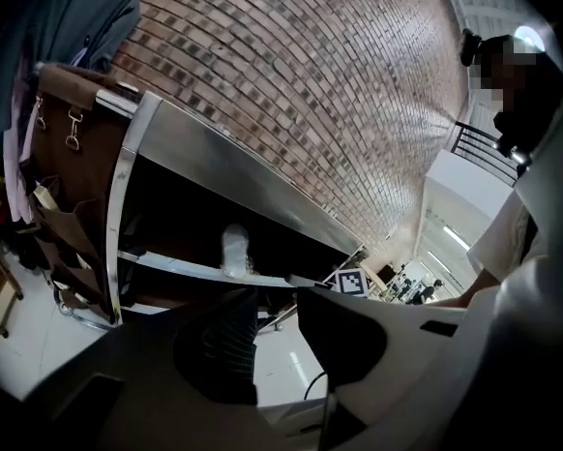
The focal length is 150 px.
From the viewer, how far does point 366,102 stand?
26.45 inches

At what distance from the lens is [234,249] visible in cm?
46.5

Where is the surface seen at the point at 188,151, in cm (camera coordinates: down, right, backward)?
(-9.7, -12.5, -16.0)

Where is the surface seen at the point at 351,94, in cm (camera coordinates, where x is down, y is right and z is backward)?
(-76.2, 42.3, -61.7)

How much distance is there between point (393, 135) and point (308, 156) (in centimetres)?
88.6

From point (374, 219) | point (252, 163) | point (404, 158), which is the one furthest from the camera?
point (374, 219)

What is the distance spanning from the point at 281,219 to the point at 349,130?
0.869 metres

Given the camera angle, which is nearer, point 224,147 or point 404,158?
point 224,147

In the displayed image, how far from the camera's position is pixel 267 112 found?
56.2 cm

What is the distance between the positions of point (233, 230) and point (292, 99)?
2.204 feet

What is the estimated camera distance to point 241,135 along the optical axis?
0.586 metres

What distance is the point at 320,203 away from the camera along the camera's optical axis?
1.078 metres

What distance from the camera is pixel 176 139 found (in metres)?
0.144

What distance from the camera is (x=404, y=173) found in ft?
4.403

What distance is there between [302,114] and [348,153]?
44.9cm

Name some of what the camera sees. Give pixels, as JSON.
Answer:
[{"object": "brown bag", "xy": [63, 162]}]

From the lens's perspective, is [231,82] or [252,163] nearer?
[252,163]

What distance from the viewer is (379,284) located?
8.013ft
